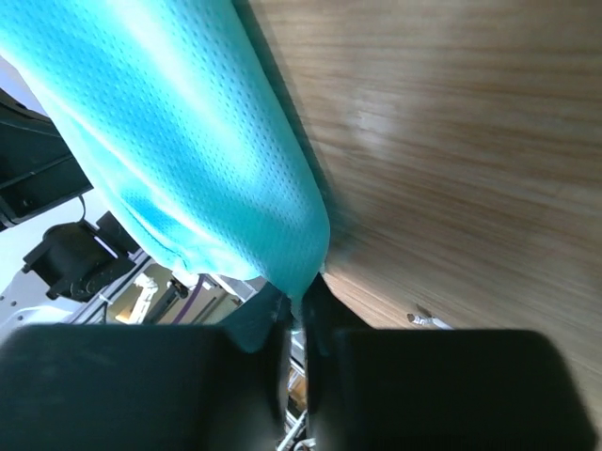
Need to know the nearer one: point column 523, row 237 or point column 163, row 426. Point column 163, row 426, I think.
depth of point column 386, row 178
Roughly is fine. I'd estimate 76 millimeters.
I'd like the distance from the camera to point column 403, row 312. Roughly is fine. 141 millimeters.
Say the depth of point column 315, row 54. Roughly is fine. Point column 315, row 54 sits about 61 millimeters away.
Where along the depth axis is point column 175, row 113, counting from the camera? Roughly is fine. It's 88 millimeters away.
